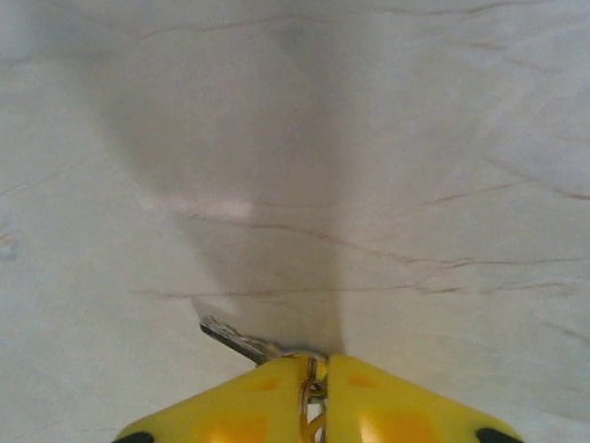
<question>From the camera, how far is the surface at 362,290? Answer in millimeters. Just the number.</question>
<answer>84</answer>
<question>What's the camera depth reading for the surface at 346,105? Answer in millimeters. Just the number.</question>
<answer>69</answer>
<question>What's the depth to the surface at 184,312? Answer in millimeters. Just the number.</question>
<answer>94</answer>
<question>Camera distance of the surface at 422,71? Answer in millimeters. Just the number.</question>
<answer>65</answer>
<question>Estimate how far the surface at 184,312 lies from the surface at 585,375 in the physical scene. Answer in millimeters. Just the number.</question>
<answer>78</answer>
